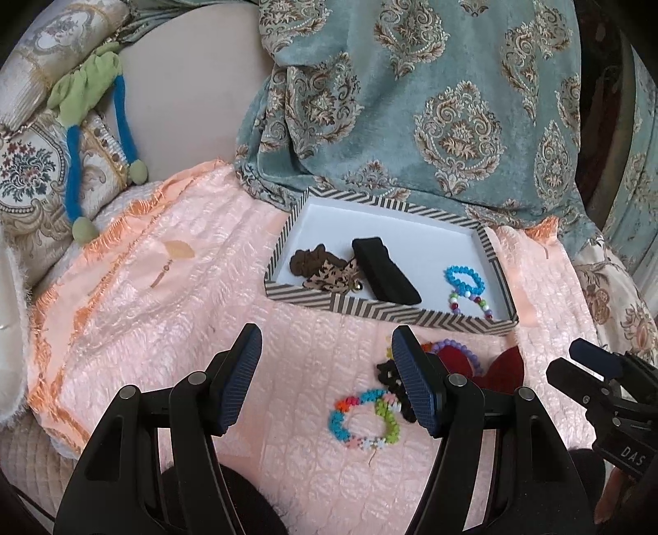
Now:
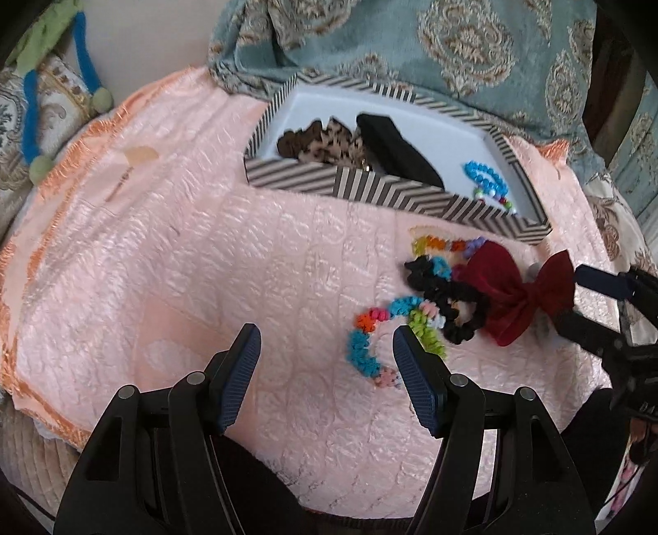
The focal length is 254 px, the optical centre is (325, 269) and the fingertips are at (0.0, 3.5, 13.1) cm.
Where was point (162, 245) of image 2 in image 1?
[202, 338]
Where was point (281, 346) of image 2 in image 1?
[284, 417]
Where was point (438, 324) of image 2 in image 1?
[395, 408]
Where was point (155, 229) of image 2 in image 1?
[197, 326]
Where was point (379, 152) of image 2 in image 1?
[368, 273]
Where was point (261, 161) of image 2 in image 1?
[276, 284]
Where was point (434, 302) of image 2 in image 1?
[394, 393]
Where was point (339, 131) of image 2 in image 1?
[332, 268]
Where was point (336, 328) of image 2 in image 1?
[322, 407]
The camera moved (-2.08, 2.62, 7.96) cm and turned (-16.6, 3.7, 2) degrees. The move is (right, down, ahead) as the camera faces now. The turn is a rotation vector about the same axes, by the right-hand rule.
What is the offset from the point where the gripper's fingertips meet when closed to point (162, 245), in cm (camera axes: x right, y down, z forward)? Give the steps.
In image 1: (202, 338)
Lens distortion: too large to triangulate
Depth by eye ≈ 16.5 cm
Right of the camera ≈ -12.5 cm
Down from the camera ≈ -1.9 cm
From the fingertips = (right, down, depth) − fingertips = (-12.5, -1.9, 16.5) − (0.0, 3.5, 13.1) = (-12.5, -5.4, 3.4) cm
Between the fingers? no
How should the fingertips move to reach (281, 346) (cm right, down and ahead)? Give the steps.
In image 1: (284, 417)
Lens distortion: too large to triangulate
Depth by eye ≈ 14.8 cm
Right of the camera ≈ -2.7 cm
Down from the camera ≈ 4.7 cm
From the fingertips = (right, down, depth) − fingertips = (-2.7, 4.7, 14.8) − (0.0, 3.5, 13.1) = (-2.7, 1.2, 1.7) cm
Between the fingers? maybe
